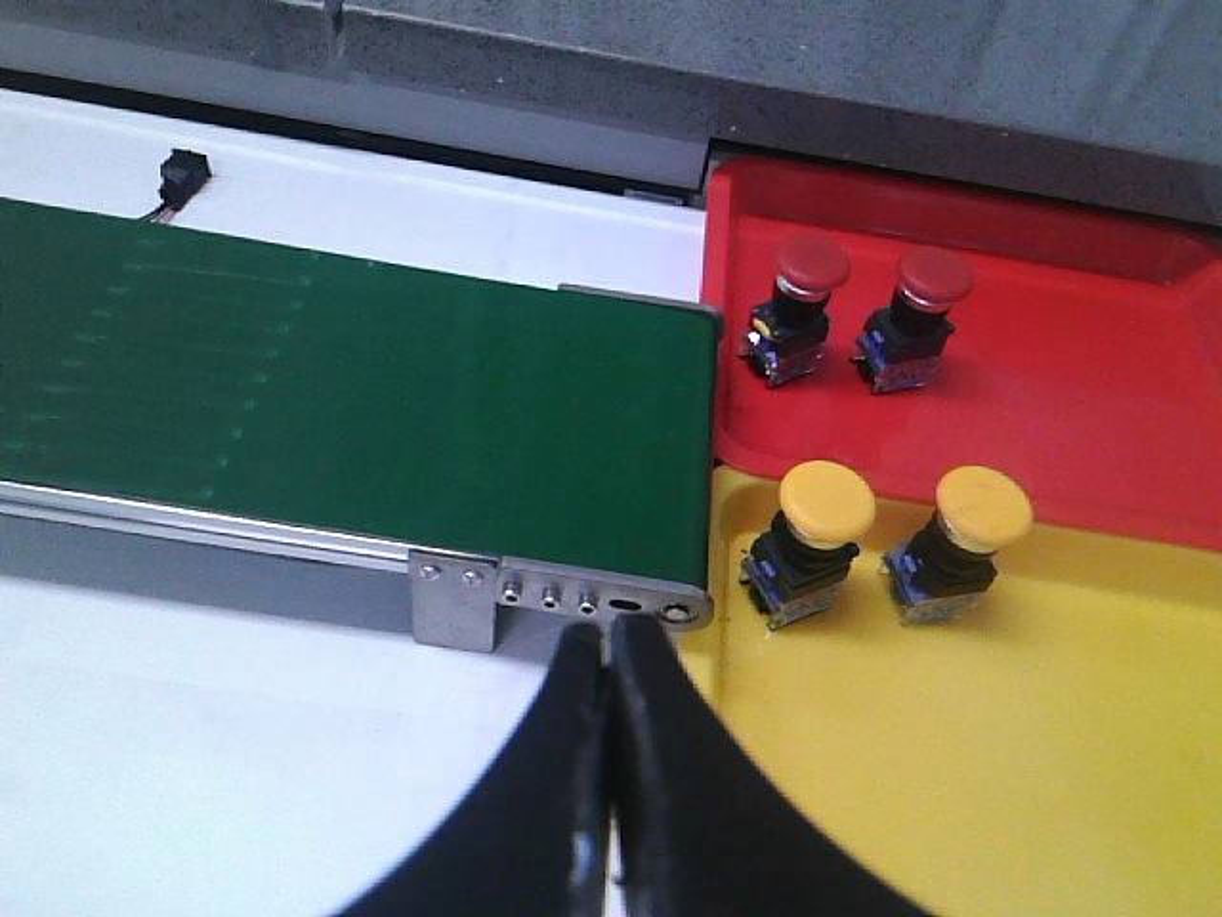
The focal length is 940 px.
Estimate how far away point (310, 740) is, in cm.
36.3
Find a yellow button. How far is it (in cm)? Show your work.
Position in the image: (825, 495)
Edge pixels: (807, 463), (846, 541)
Apparent span = √((846 - 807)² + (541 - 463)²) = 87 px
Real span ≈ 3.6 cm
Depth = focal length · real span / apparent span = 940 · 3.6 / 87 = 38.9 cm
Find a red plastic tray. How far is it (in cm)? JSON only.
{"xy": [1079, 381], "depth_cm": 53.2}
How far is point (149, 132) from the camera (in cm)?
59.0
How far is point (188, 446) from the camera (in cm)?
35.7
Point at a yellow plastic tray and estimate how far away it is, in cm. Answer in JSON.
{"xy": [1016, 759], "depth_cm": 38.3}
